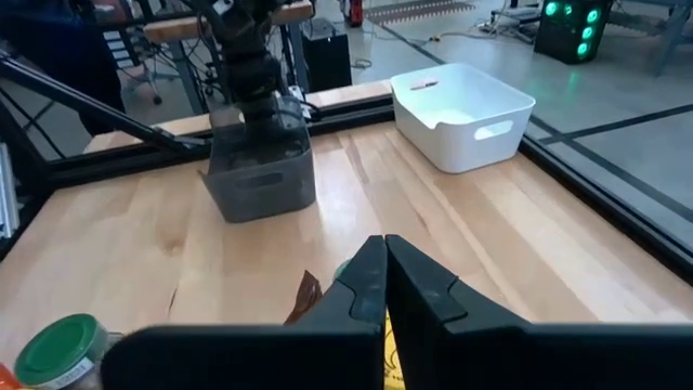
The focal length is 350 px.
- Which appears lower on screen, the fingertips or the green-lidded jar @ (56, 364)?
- the green-lidded jar @ (56, 364)
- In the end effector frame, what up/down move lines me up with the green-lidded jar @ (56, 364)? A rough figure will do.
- down by 4 inches
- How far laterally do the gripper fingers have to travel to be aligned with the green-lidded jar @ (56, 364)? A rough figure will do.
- left by 7 inches
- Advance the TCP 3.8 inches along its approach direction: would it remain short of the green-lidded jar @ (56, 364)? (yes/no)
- no
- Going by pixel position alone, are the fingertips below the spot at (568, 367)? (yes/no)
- no
